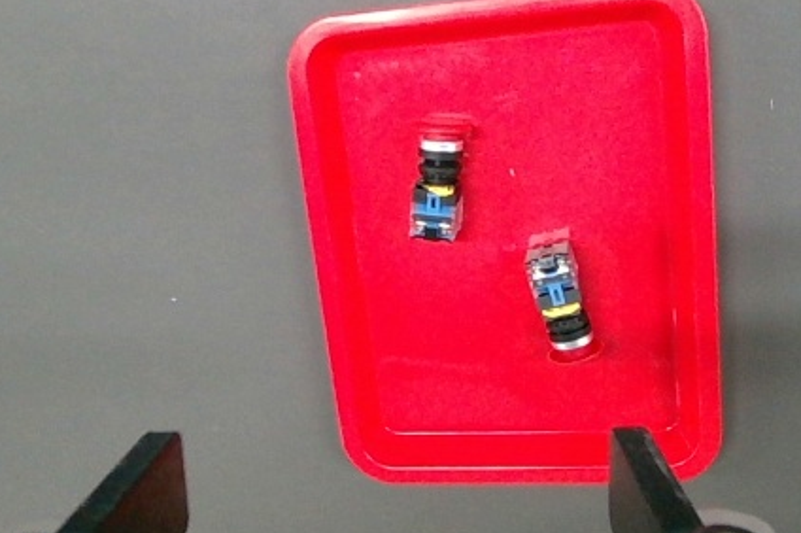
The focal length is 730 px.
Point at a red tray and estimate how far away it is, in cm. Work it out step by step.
Location: (580, 84)
Endpoints: (314, 244), (712, 226)
Apparent span = sqrt((712 - 314)^2 + (244 - 226)^2) = 398 px
True span ≈ 26.4 cm
Distance = focal length * true span / apparent span = 730 * 26.4 / 398 = 48.4 cm
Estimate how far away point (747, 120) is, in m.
0.466
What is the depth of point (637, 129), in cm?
47.7
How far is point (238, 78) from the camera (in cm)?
51.7
